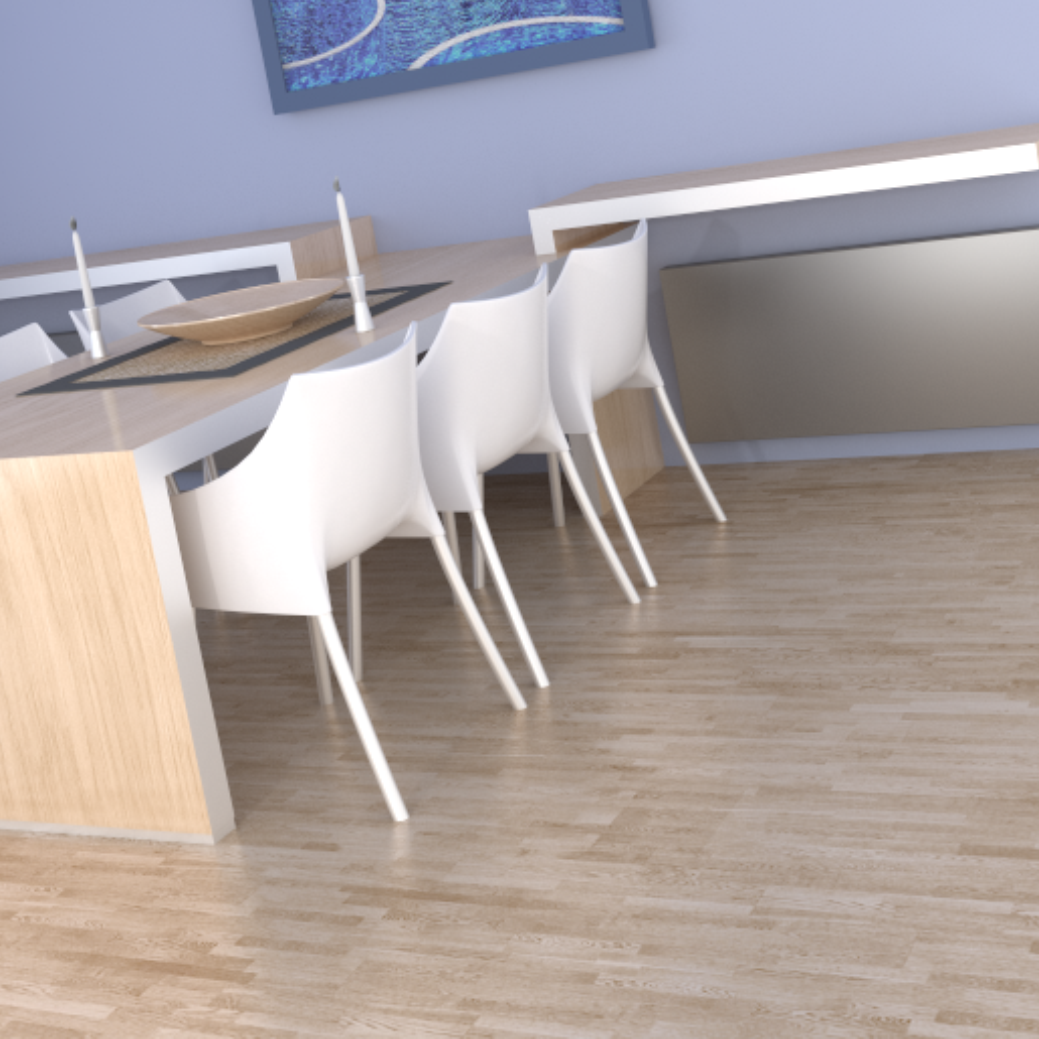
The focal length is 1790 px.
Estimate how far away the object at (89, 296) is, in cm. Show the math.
Opposite edges: (75, 218), (98, 358)
Physical size ≈ 34.3 cm
Size in pixels = √((98 - 75)² + (358 - 218)²) = 142 px
Depth = focal length × physical size / size in pixels = 1790 × 34.3 / 142 = 432.4 cm
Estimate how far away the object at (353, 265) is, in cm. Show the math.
Opposite edges: (337, 182), (361, 332)
Physical size ≈ 33.5 cm
Size in pixels = √((361 - 337)² + (332 - 182)²) = 152 px
Depth = focal length × physical size / size in pixels = 1790 × 33.5 / 152 = 394.5 cm
